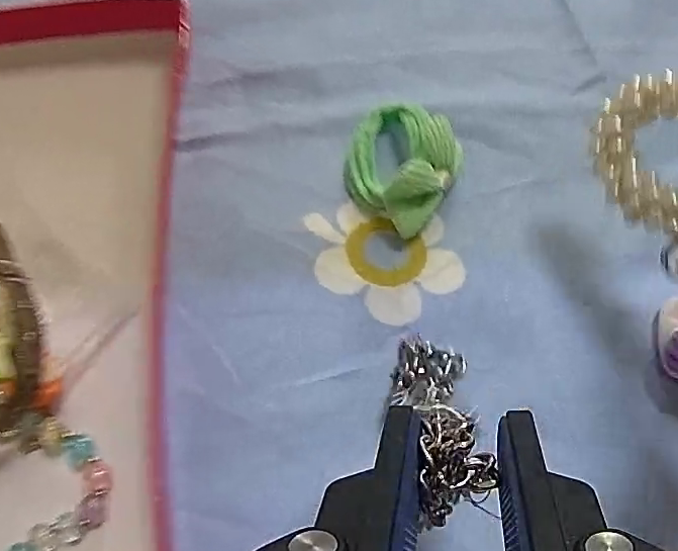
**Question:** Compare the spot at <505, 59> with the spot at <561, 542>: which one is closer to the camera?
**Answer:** That's the spot at <561, 542>.

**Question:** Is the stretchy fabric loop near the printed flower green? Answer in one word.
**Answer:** Yes

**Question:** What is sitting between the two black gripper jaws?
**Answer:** A bunched-up metal chain

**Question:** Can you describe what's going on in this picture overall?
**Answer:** A two-jawed black gripper is positioned around a tangled silvery chain on a light blue cloth with a white and yellow flower print. A green fabric hair tie lies just beyond it, and a cream beaded loop is partly visible on the right. On the left is part of a pale tray with a red-pink rim, holding colourful beaded jewellery.

